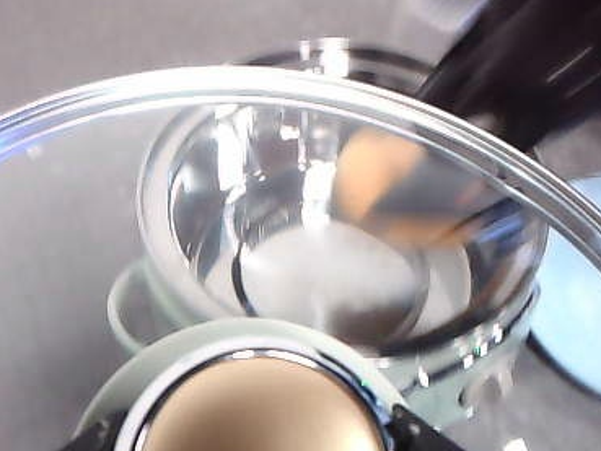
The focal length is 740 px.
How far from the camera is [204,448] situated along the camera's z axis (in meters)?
0.103

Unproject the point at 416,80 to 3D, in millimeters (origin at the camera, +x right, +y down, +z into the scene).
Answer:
(75, -95, 501)

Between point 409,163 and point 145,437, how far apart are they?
190 millimetres

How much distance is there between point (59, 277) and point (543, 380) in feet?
1.174

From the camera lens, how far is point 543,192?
7.09 inches

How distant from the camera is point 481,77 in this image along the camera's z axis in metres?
0.289

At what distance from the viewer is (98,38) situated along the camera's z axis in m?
0.722

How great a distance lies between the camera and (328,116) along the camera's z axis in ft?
0.645

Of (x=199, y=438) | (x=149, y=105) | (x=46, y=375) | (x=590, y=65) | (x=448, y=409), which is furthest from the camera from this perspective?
(x=46, y=375)

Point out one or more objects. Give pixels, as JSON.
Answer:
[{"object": "steamer", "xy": [336, 240]}]

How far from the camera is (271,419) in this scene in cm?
10.5

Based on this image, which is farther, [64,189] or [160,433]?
[64,189]

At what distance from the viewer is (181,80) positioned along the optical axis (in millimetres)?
181

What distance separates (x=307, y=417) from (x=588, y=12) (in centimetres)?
20.1

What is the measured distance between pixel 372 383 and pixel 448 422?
0.334 m

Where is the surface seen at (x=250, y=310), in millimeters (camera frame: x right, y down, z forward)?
(-30, 51, 438)

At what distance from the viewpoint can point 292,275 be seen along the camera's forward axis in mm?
436

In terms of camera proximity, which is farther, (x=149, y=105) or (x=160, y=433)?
(x=149, y=105)
